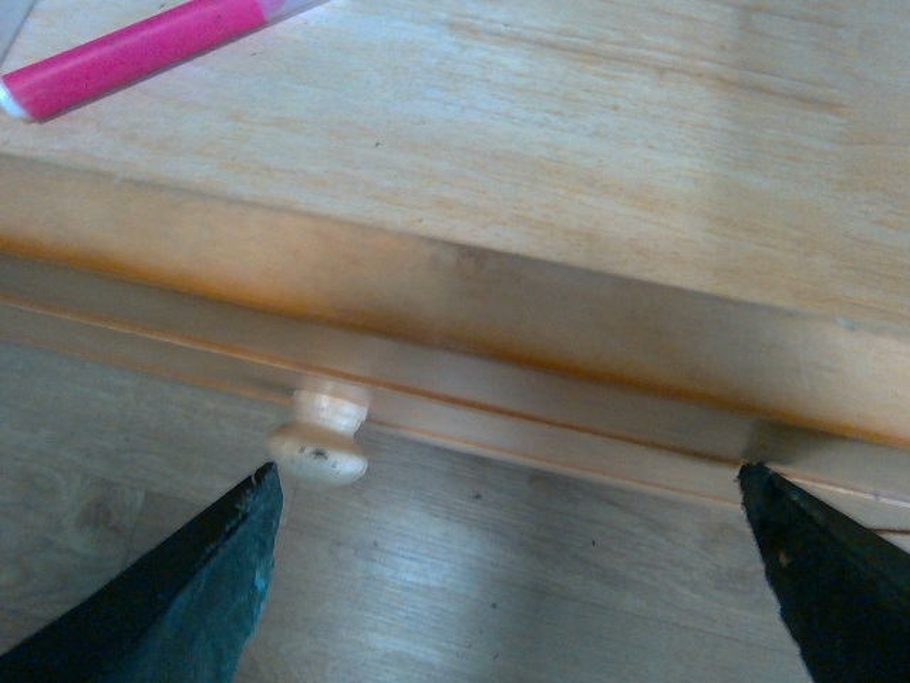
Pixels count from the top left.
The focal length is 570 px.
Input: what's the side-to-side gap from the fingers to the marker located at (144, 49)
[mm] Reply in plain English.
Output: It comes to 114 mm to the left.
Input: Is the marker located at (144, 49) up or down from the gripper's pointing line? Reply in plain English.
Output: Move up.
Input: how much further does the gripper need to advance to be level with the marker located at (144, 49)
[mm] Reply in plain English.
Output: 139 mm forward.
